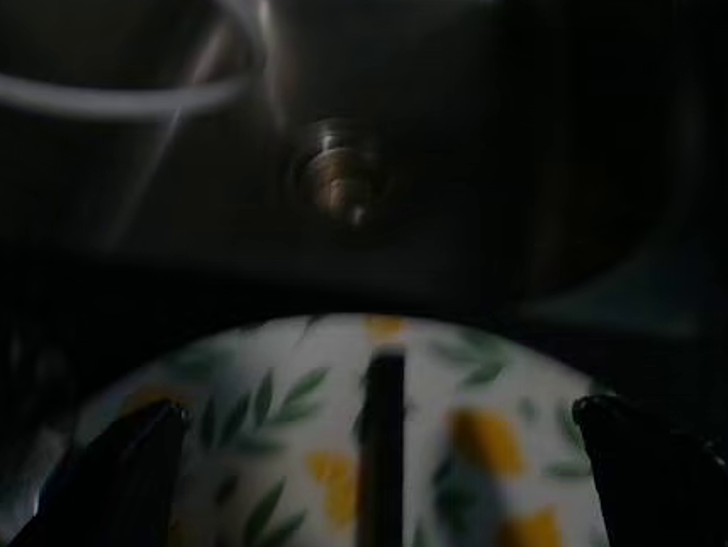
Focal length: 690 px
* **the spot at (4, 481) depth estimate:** 16.2 cm
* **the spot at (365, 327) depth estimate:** 18.4 cm
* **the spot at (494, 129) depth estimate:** 53.3 cm
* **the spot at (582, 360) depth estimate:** 18.1 cm
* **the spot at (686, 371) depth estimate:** 17.8 cm
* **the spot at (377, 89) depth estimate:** 57.0 cm
